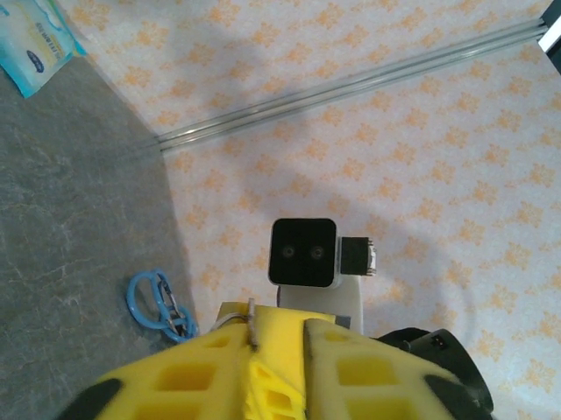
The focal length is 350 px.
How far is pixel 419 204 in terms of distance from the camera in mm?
743

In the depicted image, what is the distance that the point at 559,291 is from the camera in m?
0.668

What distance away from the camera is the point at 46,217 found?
0.323 metres

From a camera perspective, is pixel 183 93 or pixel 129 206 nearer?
pixel 129 206

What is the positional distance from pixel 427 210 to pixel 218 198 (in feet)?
1.509

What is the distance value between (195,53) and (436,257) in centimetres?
61.8

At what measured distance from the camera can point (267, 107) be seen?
0.809 m

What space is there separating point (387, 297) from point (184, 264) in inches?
16.89

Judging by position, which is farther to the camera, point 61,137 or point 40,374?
point 61,137

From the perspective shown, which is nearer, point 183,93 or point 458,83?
point 183,93

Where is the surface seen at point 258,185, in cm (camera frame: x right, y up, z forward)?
(-4.1, 5.9, 79.0)

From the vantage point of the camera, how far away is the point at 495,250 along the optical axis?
700mm

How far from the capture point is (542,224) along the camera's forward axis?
0.705m

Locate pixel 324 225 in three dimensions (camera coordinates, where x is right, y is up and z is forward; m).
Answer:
(0.029, -0.009, 0.208)

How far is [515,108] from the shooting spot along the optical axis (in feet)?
2.566

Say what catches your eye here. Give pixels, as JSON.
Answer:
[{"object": "key", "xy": [252, 317]}]

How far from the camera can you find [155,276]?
0.471 meters

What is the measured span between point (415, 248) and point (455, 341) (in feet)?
1.688
